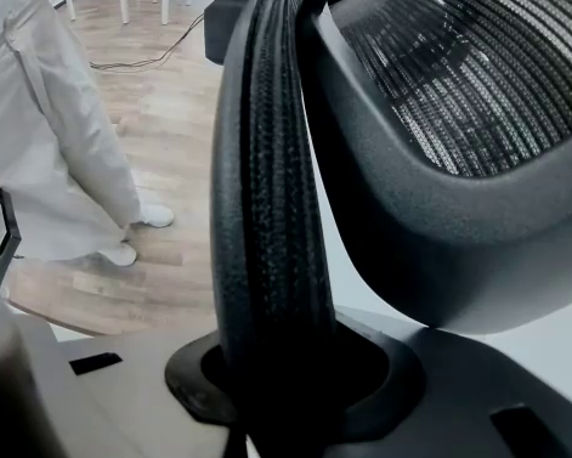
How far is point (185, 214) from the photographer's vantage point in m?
0.902

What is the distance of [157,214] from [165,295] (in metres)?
0.397

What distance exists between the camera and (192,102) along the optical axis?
3.336ft

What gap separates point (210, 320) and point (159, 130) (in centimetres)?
111.2

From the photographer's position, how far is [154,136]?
890 mm

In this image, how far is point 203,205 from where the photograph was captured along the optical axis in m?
0.947

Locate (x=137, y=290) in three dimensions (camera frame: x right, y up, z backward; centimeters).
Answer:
(-70.5, -30.8, -73.9)

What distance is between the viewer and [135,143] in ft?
2.748

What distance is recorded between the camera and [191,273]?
85.9 centimetres

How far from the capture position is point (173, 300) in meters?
0.797

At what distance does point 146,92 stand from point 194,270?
4.030ft

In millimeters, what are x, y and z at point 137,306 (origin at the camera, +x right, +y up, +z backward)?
(-702, -382, -723)

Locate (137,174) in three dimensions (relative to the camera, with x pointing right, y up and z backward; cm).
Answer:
(-81.4, 27.8, -82.8)

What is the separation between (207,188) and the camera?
38.16 inches

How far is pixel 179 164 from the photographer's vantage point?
0.929 metres
